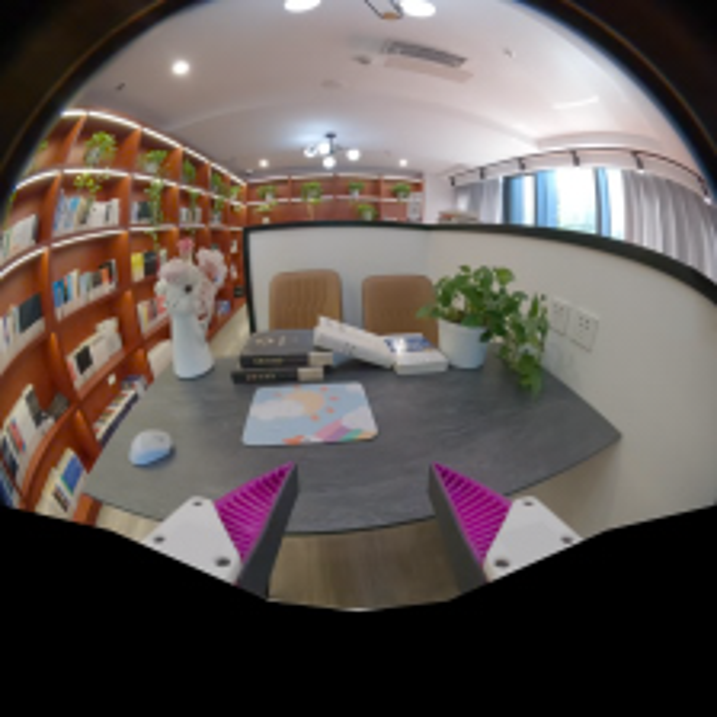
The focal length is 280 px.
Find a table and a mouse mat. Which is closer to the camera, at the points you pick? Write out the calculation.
Table: pixel (417, 465), depth ≈ 43.2 cm
Mouse mat: pixel (312, 411), depth ≈ 56.7 cm
Comparison: 43.2 < 56.7
Closer: table
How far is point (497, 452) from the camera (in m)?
0.445
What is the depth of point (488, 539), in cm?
7.7
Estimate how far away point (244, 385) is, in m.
0.655
